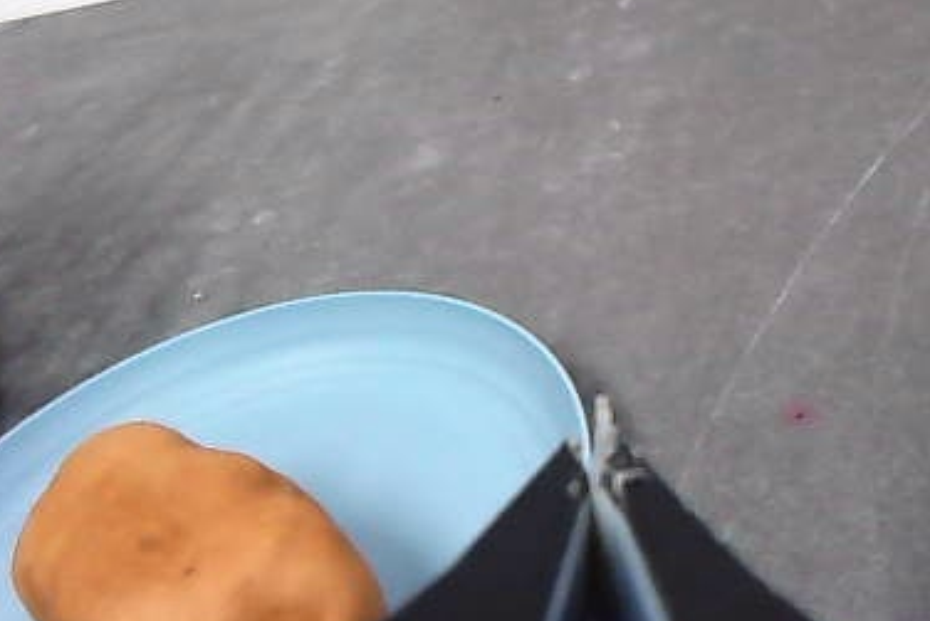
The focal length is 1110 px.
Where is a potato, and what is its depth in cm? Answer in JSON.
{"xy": [171, 557], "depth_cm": 23.8}
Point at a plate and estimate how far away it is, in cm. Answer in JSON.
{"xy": [414, 409], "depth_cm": 33.7}
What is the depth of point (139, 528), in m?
0.245
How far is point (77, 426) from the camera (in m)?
0.348
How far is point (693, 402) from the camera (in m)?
0.322
